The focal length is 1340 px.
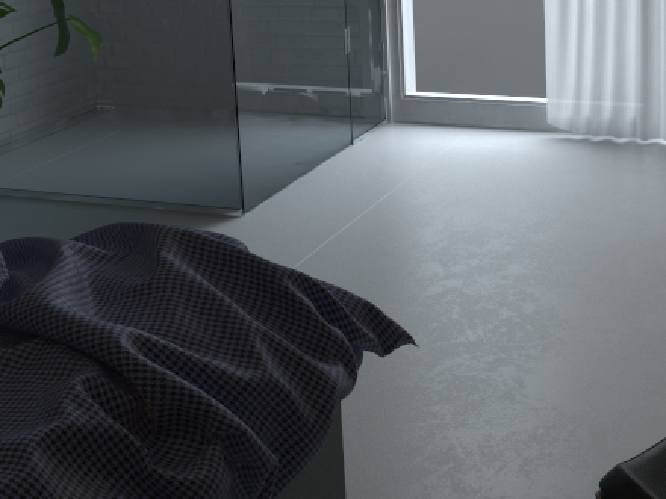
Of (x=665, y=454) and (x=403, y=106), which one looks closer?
(x=665, y=454)

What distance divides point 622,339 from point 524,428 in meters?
0.50

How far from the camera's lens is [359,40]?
4.92 meters

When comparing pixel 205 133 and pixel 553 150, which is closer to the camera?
pixel 205 133

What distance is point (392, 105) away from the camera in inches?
206

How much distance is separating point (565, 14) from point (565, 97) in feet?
1.04

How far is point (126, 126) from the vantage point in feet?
14.1

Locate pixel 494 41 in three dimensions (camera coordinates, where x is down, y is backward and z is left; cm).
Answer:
(-79, -501, -61)

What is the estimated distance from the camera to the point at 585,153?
467 centimetres

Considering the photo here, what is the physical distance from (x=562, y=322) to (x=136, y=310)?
159 cm

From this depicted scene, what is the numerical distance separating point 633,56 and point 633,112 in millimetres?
209

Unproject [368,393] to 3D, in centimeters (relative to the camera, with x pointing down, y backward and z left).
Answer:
(31, -300, -8)

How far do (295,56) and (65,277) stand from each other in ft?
8.44

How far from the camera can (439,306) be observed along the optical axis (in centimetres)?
345

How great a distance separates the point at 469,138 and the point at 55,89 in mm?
1524

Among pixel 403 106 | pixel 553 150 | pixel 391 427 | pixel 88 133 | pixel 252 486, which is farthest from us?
pixel 403 106

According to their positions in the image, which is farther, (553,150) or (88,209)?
(553,150)

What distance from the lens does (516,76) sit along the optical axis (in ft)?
16.5

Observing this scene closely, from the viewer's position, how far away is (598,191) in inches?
168

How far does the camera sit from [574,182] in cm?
436

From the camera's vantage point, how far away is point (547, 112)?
4.96 m

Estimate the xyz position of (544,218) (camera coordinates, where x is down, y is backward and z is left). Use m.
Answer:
(-0.09, -4.04, -0.64)

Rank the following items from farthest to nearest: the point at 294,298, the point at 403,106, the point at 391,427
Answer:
the point at 403,106
the point at 391,427
the point at 294,298
